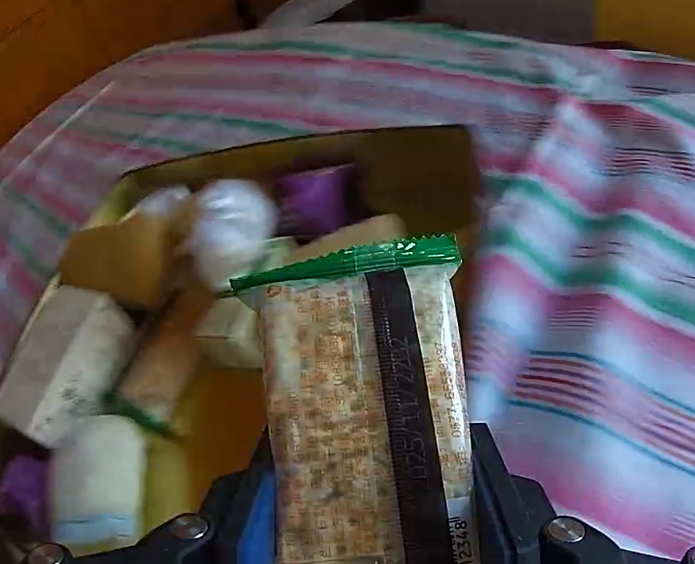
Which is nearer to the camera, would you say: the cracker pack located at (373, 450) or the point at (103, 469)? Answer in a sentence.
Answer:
Weighing the cracker pack located at (373, 450) against the point at (103, 469) for camera distance, the nearer is the cracker pack located at (373, 450).
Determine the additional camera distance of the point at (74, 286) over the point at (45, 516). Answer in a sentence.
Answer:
The range offset of the point at (74, 286) beyond the point at (45, 516) is 0.075 m.
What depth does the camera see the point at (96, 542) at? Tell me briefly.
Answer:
The point at (96, 542) sits 0.190 m from the camera.
